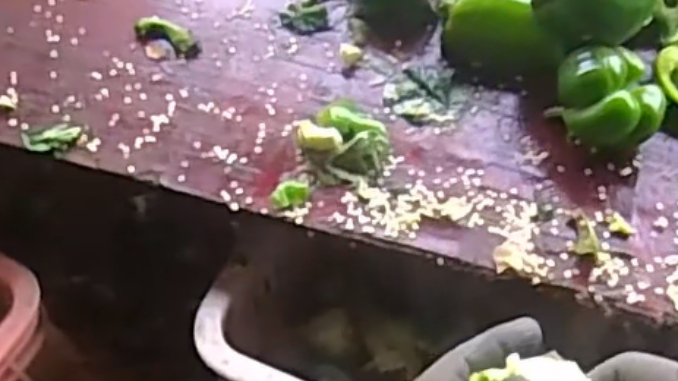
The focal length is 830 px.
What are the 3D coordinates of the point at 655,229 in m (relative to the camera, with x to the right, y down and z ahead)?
(0.191, 0.024, 0.488)

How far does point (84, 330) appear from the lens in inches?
37.14

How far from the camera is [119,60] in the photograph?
1.952ft

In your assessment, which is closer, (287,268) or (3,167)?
(287,268)

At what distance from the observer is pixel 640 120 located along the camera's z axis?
48.8 cm

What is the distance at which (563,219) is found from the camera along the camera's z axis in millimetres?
495

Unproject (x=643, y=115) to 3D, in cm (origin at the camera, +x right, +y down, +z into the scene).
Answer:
(18.5, -4.6, 49.1)

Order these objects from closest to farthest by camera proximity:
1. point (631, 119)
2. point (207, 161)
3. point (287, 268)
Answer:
point (631, 119), point (207, 161), point (287, 268)

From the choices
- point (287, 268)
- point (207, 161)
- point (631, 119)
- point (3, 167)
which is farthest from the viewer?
point (3, 167)

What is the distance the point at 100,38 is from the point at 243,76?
0.364 ft

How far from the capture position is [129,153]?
551mm

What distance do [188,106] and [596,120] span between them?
269mm

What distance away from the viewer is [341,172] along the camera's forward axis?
52.7 centimetres

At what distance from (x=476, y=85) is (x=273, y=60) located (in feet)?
0.474

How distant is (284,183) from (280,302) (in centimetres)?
11.1

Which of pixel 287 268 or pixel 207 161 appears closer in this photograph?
pixel 207 161

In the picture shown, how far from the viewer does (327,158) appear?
529mm

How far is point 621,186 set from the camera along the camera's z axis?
507mm

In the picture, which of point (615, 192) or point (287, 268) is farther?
point (287, 268)

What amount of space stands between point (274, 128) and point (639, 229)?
242mm

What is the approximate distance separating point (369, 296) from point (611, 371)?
0.968 ft

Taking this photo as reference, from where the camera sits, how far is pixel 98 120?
56.7cm

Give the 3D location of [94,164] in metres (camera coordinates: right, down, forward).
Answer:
(-0.157, -0.017, 0.552)
